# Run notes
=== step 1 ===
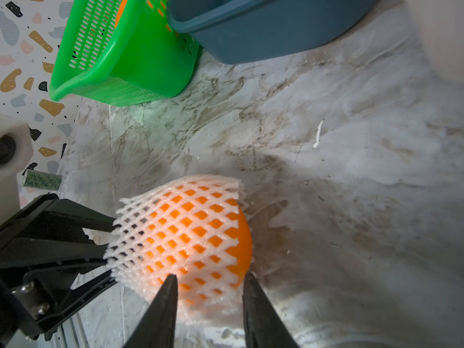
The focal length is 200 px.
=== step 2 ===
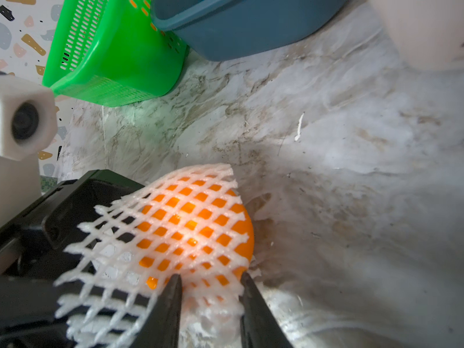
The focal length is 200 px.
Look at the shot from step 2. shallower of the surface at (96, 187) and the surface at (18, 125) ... the surface at (18, 125)
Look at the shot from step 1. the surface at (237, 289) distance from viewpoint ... 0.100 meters
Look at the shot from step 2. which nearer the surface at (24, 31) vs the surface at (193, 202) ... the surface at (193, 202)
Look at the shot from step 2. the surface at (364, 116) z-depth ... 0.123 meters
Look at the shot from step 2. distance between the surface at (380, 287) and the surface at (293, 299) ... 0.044 meters
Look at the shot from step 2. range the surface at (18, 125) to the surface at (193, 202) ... 0.088 meters
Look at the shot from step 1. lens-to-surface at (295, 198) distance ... 0.140 meters
